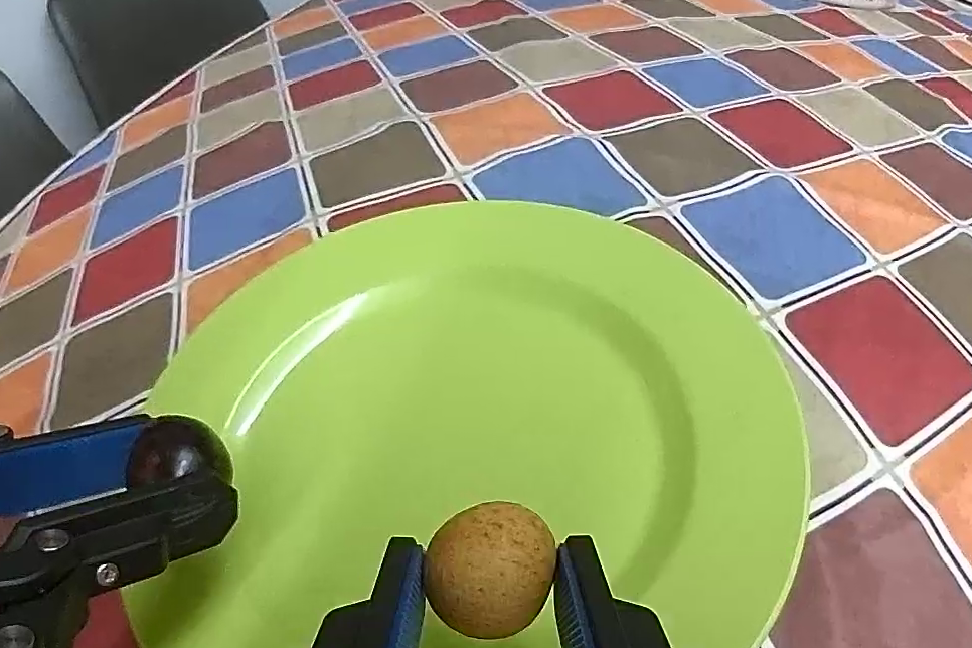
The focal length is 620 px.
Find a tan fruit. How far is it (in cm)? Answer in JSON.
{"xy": [488, 568], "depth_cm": 10.6}
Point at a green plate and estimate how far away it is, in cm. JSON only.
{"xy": [481, 339], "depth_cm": 22.1}
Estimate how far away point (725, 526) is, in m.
0.156
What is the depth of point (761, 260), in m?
0.242
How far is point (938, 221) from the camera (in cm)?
24.9
